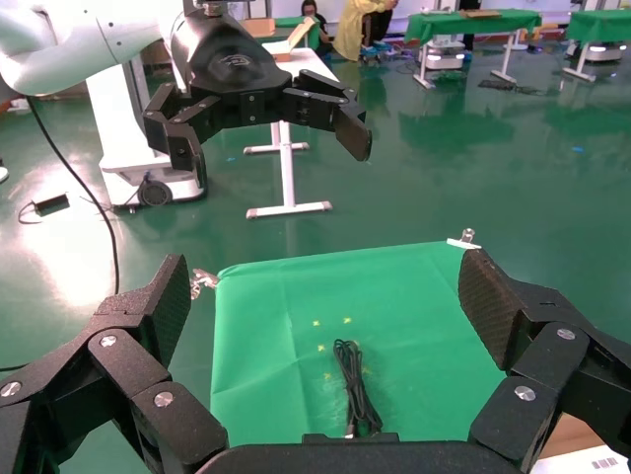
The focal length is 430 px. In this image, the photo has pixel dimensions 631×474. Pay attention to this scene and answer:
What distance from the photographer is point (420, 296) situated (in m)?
0.88

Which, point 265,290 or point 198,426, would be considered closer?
point 198,426

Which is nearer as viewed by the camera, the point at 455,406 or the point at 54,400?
the point at 54,400

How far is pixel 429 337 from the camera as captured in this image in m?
0.79

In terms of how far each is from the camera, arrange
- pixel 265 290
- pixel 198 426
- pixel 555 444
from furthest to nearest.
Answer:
pixel 265 290 > pixel 555 444 > pixel 198 426

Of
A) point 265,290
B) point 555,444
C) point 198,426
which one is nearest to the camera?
point 198,426

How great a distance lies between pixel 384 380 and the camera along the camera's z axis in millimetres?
704

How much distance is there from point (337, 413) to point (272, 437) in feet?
0.34

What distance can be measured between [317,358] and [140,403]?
2.248 ft

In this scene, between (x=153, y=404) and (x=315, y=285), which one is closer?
(x=153, y=404)

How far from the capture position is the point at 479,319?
0.455ft

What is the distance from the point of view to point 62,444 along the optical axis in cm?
9.1

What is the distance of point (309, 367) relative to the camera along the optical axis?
724 mm

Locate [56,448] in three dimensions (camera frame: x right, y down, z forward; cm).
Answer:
(-5.6, 4.6, 8.9)

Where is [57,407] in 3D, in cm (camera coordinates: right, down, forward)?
(-5.5, 3.6, 8.7)

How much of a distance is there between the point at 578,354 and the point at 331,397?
62.6 cm

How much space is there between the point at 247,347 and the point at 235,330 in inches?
1.99

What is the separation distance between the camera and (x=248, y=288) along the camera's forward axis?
90.1cm

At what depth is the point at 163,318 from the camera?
0.390ft

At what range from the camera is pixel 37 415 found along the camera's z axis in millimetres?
82

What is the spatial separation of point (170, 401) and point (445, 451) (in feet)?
0.16

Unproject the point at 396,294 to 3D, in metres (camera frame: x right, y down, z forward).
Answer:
(0.164, 0.118, 0.884)

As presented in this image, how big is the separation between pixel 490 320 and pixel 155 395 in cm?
9.7
